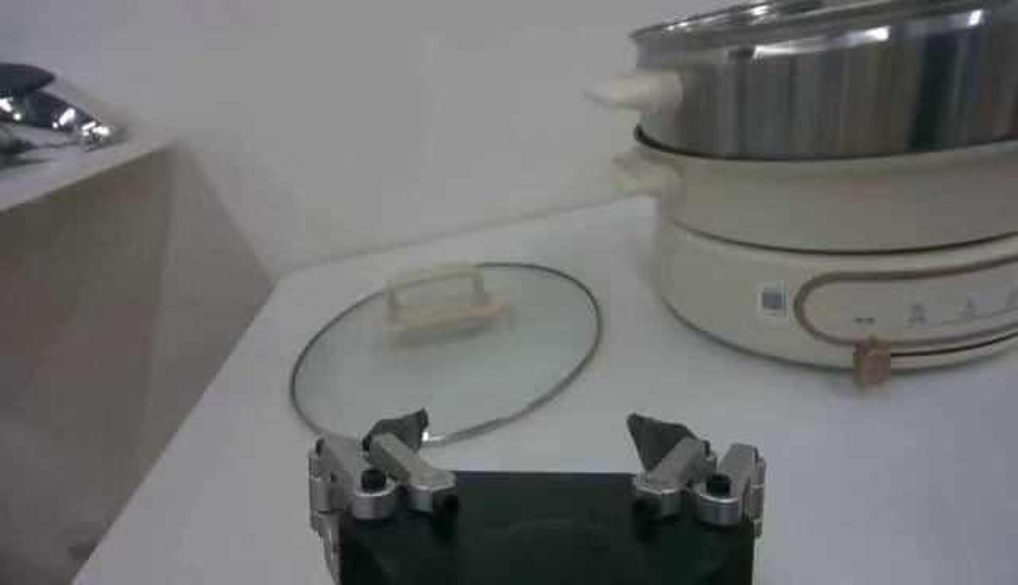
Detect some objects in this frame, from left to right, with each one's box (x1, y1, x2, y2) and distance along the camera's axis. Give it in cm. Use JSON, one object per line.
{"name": "shiny metal object", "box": [0, 64, 124, 169], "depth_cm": 54.4}
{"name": "glass pot lid", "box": [291, 262, 603, 445], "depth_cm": 44.8}
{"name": "white electric cooker", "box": [592, 0, 1018, 385], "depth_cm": 28.0}
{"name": "shiny metal object", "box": [631, 0, 1018, 159], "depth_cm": 26.6}

